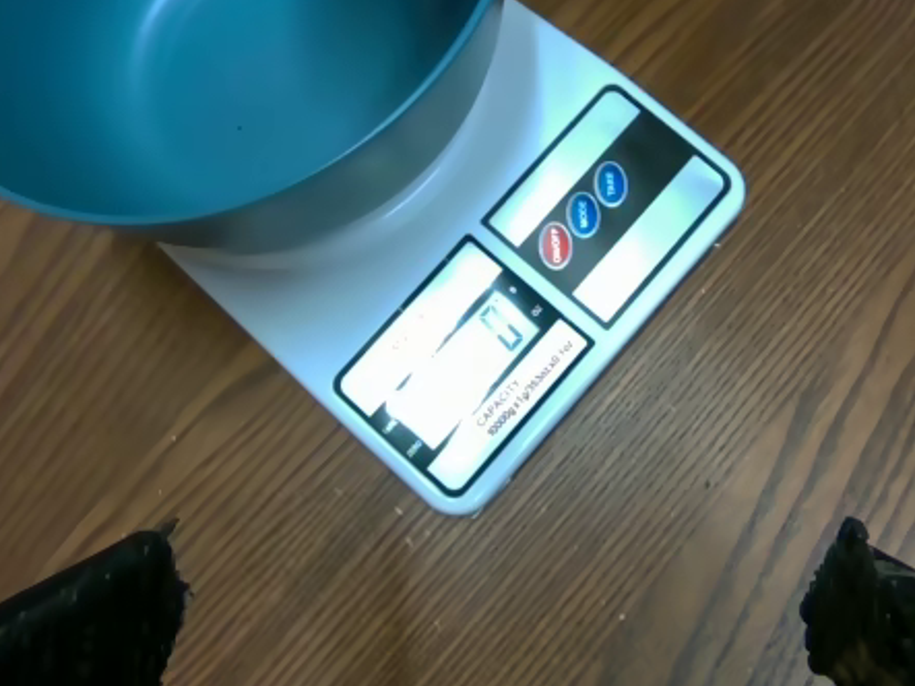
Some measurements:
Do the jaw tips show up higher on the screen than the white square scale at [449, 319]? No.
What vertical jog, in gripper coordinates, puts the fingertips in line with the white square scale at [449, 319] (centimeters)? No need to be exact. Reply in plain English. The up/down move of the end effector in its own frame that lines it up with the white square scale at [449, 319] is 2 cm down.
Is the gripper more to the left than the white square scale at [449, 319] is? No
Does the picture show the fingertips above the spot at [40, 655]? Yes.
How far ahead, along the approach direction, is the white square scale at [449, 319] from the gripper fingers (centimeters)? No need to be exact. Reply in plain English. The approach-axis offset between the TCP and the white square scale at [449, 319] is 13 cm.
